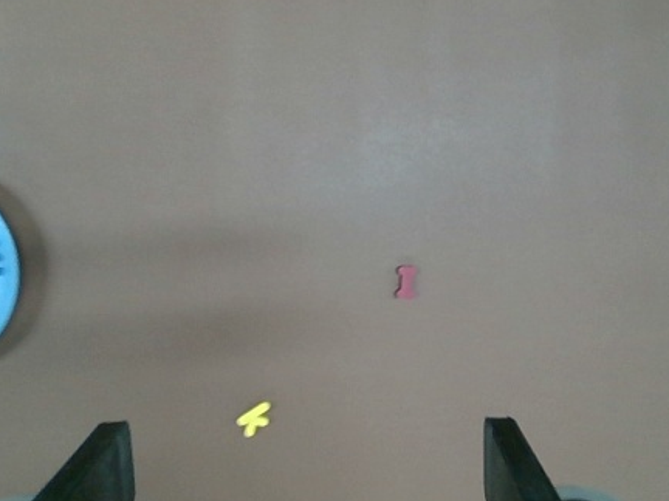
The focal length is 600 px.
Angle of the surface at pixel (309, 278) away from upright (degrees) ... 90
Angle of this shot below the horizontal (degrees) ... 83
